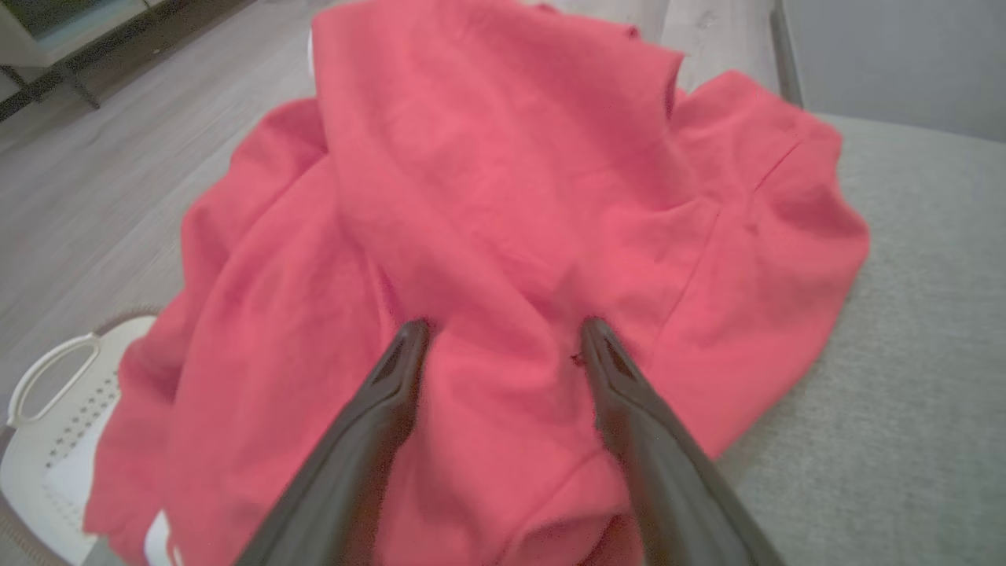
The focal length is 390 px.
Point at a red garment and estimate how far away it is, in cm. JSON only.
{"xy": [504, 196], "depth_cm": 11.4}
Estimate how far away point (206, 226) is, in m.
0.128
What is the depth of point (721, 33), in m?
1.059
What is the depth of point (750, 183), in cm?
14.0
